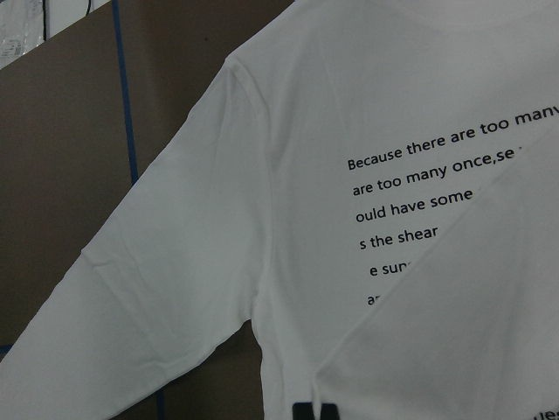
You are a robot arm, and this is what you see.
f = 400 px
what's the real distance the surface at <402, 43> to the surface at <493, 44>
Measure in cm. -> 6.9 centimetres
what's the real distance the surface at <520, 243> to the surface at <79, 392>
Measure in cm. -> 47.0 centimetres
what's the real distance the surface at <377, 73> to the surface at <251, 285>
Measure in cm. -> 22.0 centimetres
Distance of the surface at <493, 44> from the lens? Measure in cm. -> 30.8 centimetres
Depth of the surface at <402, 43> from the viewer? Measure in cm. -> 33.9 centimetres
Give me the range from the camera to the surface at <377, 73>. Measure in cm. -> 34.6 centimetres
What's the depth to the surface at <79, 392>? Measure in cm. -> 45.6 centimetres
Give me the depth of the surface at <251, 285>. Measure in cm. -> 37.6 centimetres
